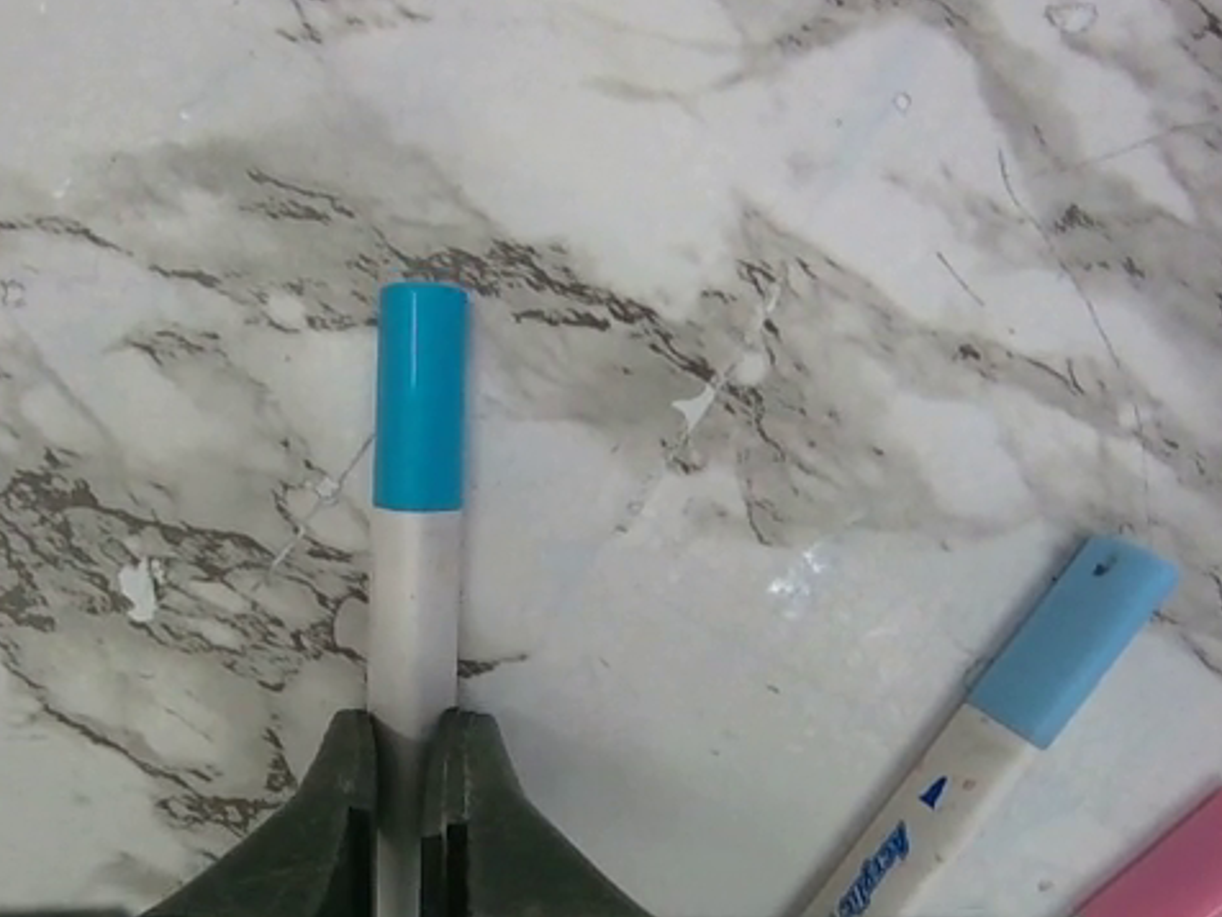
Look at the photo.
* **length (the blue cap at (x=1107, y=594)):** 3.0 cm
